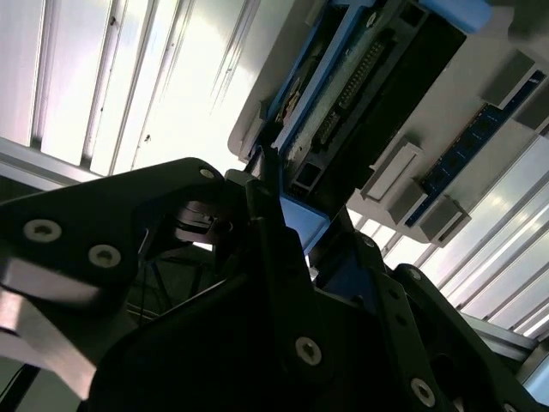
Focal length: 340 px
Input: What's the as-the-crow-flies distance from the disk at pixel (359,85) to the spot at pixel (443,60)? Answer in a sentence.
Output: Measured point to point, the disk at pixel (359,85) and the spot at pixel (443,60) are 2.3cm apart.
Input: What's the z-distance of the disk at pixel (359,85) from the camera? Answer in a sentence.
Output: Measured from the camera, the disk at pixel (359,85) is 10.3cm away.
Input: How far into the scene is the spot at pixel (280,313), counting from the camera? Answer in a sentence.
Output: From the viewpoint of this photo, the spot at pixel (280,313) is 6.8cm away.
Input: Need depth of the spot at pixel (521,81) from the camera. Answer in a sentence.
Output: By my estimate, the spot at pixel (521,81) is 22.0cm from the camera.
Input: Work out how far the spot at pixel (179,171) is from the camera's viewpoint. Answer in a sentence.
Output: The distance from the camera to the spot at pixel (179,171) is 10.1cm.
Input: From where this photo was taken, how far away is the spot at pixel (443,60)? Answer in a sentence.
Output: The spot at pixel (443,60) lies at roughly 9.4cm from the camera.
